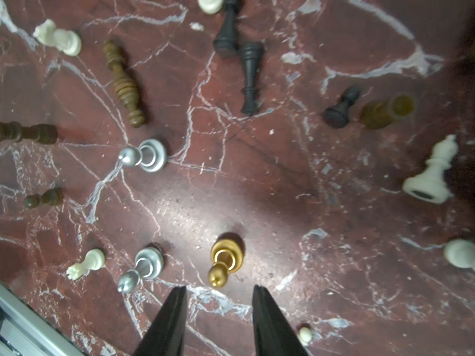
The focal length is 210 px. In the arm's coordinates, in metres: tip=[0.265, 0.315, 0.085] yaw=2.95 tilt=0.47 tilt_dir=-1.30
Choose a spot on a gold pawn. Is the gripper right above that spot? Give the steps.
Gold pawn: pixel (224, 259)
Going straight down, the gripper lands at: (238, 243)
Error right in the picture ≈ -0.009 m
Error up in the picture ≈ -0.009 m
Picture right, in the arm's axes = (cos(yaw), sin(yaw)) = (cos(2.95), sin(2.95)) = (-0.982, 0.190)
Picture up, in the arm's axes = (-sin(yaw), cos(yaw)) = (-0.190, -0.982)
Move = error right * picture right + error up * picture up = -0.009 * (-0.982, 0.190) + (-0.009) * (-0.190, -0.982) = (0.011, 0.007) m
Target = tip + move = (0.265, 0.315) + (0.011, 0.007) = (0.276, 0.322) m
Length of the move = sqrt(0.011^2 + 0.007^2) = 0.013 m
Lined up (within 0.02 m)? 0.013 < 0.02, so yes
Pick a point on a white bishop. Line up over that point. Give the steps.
White bishop: pixel (432, 172)
Going straight down, the gripper lands at: (238, 243)
Error right in the picture ≈ 0.114 m
Error up in the picture ≈ 0.052 m
Picture right, in the arm's axes = (cos(yaw), sin(yaw)) = (cos(2.95), sin(2.95)) = (-0.982, 0.190)
Picture up, in the arm's axes = (-sin(yaw), cos(yaw)) = (-0.190, -0.982)
Move = error right * picture right + error up * picture up = 0.114 * (-0.982, 0.190) + 0.052 * (-0.190, -0.982) = (-0.122, -0.029) m
Target = tip + move = (0.265, 0.315) + (-0.122, -0.029) = (0.143, 0.286) m
Length of the move = sqrt((-0.122)^2 + (-0.029)^2) = 0.125 m
Lined up to begin with (within 0.02 m)? 0.125 >= 0.02, so no
